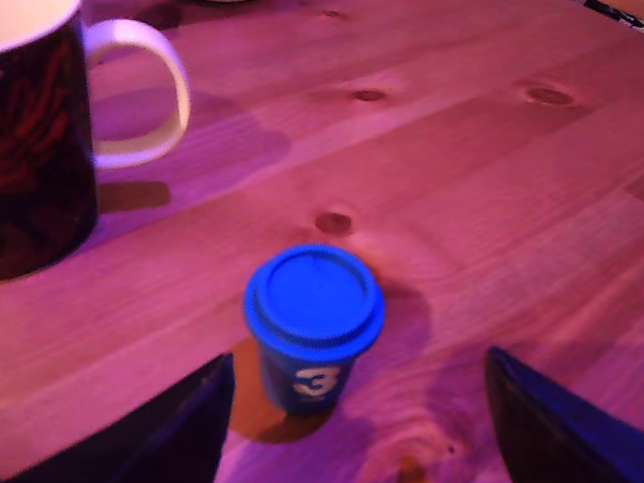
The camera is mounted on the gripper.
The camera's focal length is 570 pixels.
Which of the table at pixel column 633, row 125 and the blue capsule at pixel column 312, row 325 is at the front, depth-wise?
The blue capsule is in front.
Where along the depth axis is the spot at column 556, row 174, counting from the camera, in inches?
It's roughly 10.5in from the lens.
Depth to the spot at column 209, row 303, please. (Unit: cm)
Somewhere near 18.8cm.
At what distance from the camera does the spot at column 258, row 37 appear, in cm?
Estimated at 33.0cm.
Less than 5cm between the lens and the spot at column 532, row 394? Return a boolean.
False
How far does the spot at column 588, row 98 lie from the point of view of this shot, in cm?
32.7cm or so.
